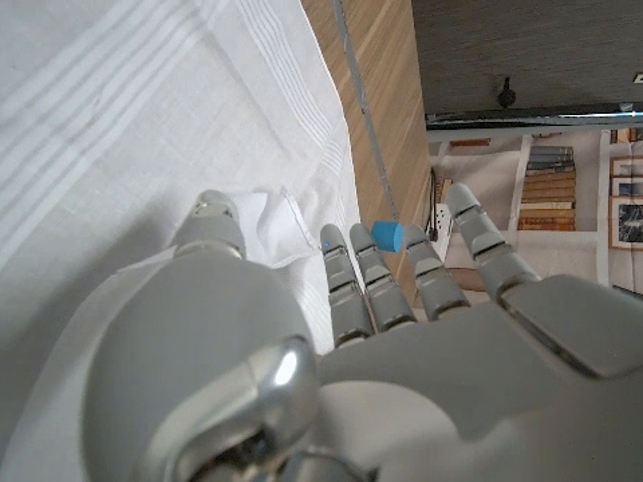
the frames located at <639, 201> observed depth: 55.9 centimeters
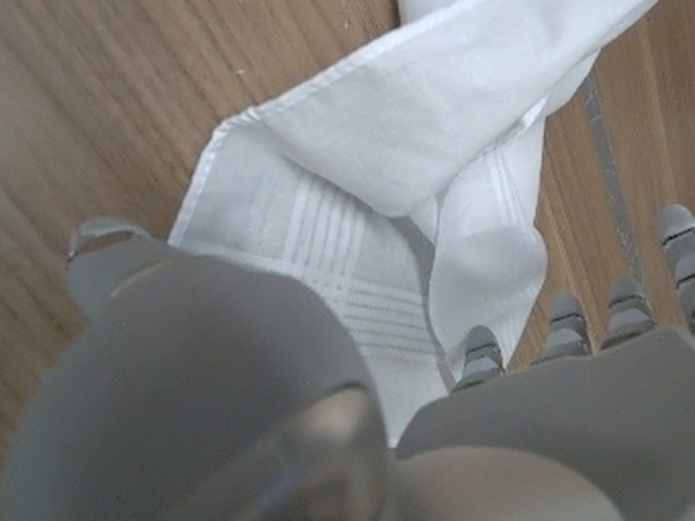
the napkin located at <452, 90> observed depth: 12.9 centimeters
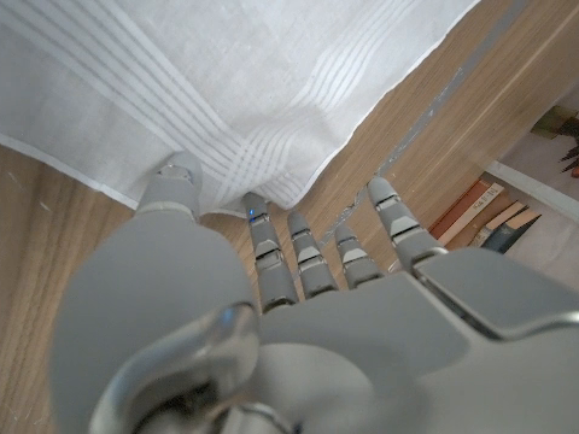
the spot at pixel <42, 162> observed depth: 9.4 centimeters
